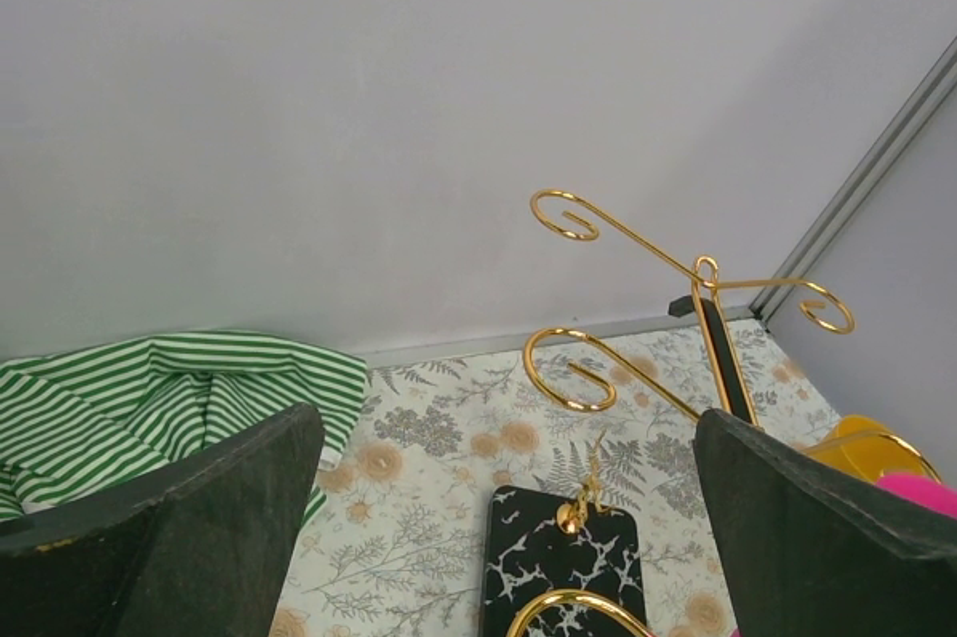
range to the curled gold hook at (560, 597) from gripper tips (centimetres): 40.0
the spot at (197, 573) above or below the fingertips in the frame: below
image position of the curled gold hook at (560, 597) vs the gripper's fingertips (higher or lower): lower
